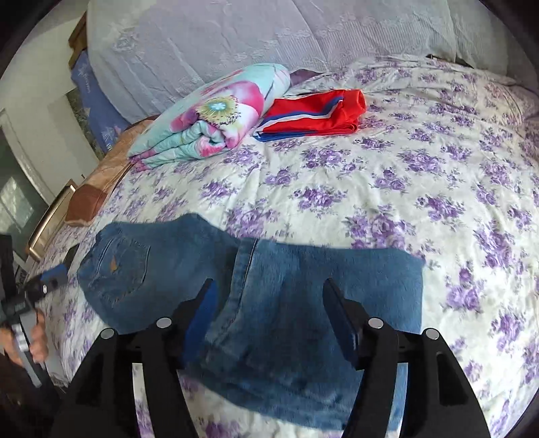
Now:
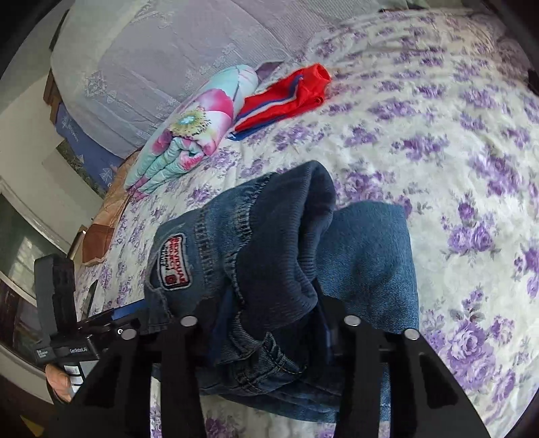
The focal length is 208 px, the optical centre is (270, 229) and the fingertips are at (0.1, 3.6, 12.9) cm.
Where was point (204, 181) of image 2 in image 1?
[224, 175]
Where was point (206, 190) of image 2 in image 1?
[225, 185]
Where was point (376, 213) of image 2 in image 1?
[405, 262]
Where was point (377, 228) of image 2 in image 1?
[404, 275]
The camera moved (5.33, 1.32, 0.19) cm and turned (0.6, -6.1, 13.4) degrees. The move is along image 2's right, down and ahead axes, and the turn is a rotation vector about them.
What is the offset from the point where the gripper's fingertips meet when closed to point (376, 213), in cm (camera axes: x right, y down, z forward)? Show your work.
Match in image 1: (405, 262)
Lens distortion: too large to triangulate
Depth ≈ 11.7 cm
Right of the camera ≈ 6.6 cm
Down from the camera ≈ -1.0 cm
From the fingertips = (right, down, depth) - fingertips = (6.6, -1.0, 11.7) - (0.1, 3.6, 12.9) = (6.5, -4.6, -1.2) cm
Between the fingers? no
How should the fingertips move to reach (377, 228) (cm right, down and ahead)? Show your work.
Match in image 1: (404, 275)
Lens distortion: too large to triangulate
Depth ≈ 11.2 cm
Right of the camera ≈ 6.3 cm
Down from the camera ≈ -0.1 cm
From the fingertips = (right, down, depth) - fingertips = (6.3, -0.1, 11.2) - (0.1, 3.6, 12.9) = (6.2, -3.7, -1.7) cm
Between the fingers? no
